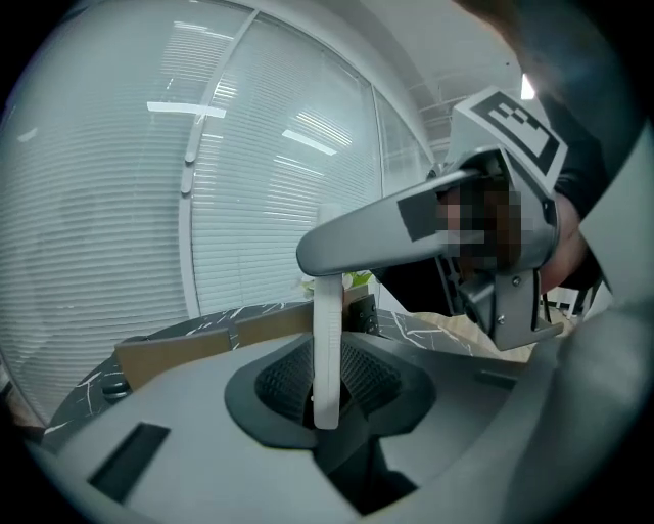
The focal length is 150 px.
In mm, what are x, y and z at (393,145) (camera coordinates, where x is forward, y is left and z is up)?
(1166, -625, 1058)

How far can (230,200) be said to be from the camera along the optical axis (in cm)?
44.4

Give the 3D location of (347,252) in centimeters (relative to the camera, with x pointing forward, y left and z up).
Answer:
(7.3, -1.0, 0.4)

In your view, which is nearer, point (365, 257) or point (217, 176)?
point (365, 257)

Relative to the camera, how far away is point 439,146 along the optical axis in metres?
2.10

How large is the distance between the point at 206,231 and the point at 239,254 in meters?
0.13

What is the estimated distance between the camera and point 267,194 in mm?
526

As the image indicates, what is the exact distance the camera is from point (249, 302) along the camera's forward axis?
1.737 ft

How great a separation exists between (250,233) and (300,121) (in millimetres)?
569

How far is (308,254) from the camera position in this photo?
0.280 feet

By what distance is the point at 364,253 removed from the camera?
69mm

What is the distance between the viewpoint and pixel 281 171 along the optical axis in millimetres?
547

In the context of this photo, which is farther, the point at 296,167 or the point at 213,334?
the point at 296,167

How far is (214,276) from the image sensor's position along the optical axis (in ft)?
1.44

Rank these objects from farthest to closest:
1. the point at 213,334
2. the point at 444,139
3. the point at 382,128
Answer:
the point at 444,139
the point at 382,128
the point at 213,334

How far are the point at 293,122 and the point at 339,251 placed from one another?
0.78 m

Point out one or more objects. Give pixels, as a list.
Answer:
- brown cardboard container (184, 348)

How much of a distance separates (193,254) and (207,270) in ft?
0.23
